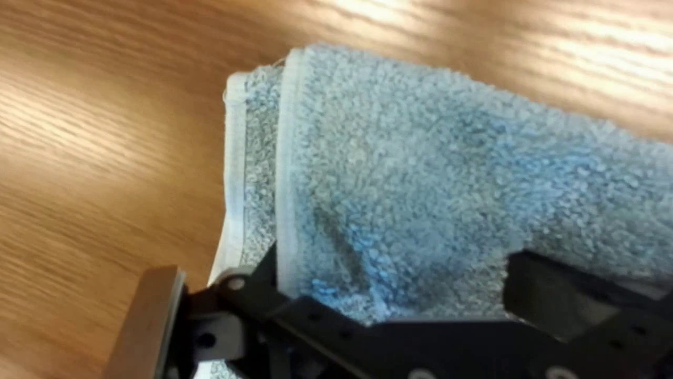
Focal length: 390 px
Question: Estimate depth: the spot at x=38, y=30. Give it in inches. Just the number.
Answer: 7

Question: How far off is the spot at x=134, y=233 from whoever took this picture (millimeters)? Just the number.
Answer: 174

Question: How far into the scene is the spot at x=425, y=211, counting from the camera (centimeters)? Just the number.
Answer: 13

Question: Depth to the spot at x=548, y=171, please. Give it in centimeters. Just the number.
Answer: 12

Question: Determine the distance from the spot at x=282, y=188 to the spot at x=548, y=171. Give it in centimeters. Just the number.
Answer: 8

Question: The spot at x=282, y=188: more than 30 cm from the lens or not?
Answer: no

